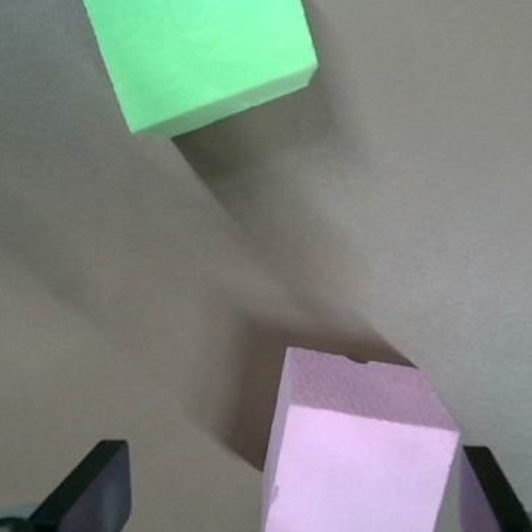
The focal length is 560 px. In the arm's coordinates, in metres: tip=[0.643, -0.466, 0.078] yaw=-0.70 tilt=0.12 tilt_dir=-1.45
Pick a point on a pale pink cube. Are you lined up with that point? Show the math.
Pale pink cube: at (363, 441)
Where the gripper would land: (293, 438)
Error right in the picture ≈ 0.023 m
Error up in the picture ≈ -0.003 m
Picture right, in the arm's axes = (cos(yaw), sin(yaw)) = (cos(-0.70), sin(-0.70)) = (0.765, -0.644)
Picture up, in the arm's axes = (-sin(yaw), cos(yaw)) = (0.644, 0.765)
Move = error right * picture right + error up * picture up = 0.023 * (0.765, -0.644) + (-0.003) * (0.644, 0.765) = (0.016, -0.017) m
New position = tip + move = (0.643, -0.466) + (0.016, -0.017) = (0.659, -0.483) m
Length of the move = sqrt(0.016^2 + (-0.017)^2) = 0.023 m
Lined up (within 0.02 m)? 0.023 >= 0.02, so no
